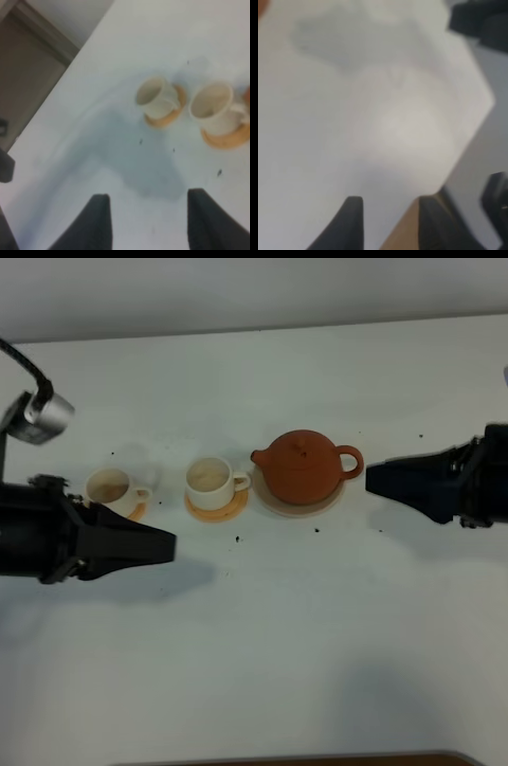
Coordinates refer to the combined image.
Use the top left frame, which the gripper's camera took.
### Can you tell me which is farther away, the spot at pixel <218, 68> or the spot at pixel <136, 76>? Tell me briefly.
The farther one is the spot at pixel <136, 76>.

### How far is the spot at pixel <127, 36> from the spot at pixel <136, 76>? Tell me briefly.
Around 13.1 cm, point to point.

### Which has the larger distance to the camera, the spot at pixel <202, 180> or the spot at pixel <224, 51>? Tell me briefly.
Farther: the spot at pixel <224, 51>

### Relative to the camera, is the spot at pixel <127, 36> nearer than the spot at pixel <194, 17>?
no

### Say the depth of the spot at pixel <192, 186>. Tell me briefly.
34.7 cm or so.

